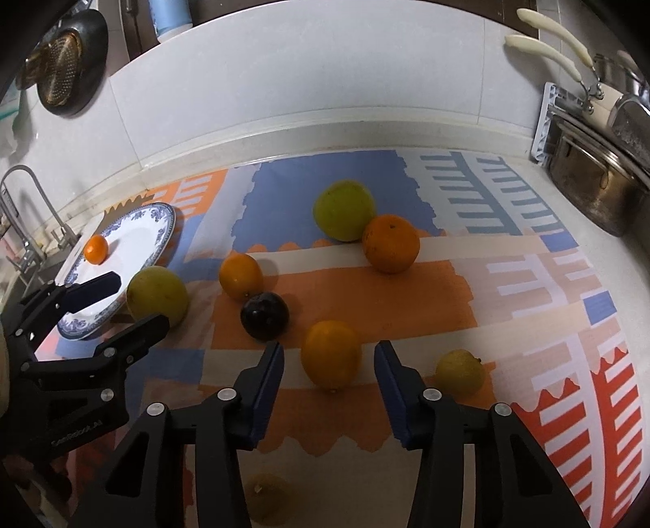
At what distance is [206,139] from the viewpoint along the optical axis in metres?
0.31

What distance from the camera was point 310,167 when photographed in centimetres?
29.0

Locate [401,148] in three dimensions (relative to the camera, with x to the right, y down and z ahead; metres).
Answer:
(0.103, -0.185, 0.310)

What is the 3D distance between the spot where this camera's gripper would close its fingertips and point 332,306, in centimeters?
3.9

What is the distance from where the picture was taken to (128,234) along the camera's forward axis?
0.839 feet

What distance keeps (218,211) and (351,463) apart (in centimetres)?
26.4

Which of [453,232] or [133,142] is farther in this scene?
[133,142]

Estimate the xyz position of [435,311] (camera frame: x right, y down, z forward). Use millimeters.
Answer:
(69, 21, 152)

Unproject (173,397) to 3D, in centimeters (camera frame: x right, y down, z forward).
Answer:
(-10.1, 7.7, 12.7)

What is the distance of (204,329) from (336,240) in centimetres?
12.3

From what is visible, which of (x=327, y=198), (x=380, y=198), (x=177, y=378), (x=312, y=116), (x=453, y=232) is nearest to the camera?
(x=177, y=378)

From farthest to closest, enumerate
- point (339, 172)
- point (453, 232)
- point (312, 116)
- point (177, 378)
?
point (312, 116) → point (339, 172) → point (453, 232) → point (177, 378)

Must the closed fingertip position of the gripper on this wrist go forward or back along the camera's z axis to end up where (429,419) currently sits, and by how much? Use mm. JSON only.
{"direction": "back", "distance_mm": 64}

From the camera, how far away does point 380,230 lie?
0.16 m

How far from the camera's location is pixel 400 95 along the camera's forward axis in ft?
0.90

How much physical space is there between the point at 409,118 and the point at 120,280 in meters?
0.40

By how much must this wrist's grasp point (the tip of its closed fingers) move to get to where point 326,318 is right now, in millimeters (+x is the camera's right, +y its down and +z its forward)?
(-2, -12, 29)

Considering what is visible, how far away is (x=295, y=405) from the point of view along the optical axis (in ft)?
0.41

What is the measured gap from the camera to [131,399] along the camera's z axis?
4.87 inches

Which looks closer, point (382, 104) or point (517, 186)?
point (517, 186)

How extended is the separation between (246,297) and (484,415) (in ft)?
0.49

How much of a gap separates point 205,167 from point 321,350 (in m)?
0.36

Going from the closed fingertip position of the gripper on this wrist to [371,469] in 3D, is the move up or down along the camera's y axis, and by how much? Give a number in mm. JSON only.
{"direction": "down", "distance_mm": 59}

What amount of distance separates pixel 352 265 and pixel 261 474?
0.15 meters

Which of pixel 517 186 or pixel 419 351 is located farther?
pixel 517 186

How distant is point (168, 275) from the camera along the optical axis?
0.15 metres

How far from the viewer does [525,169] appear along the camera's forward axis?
27.5cm
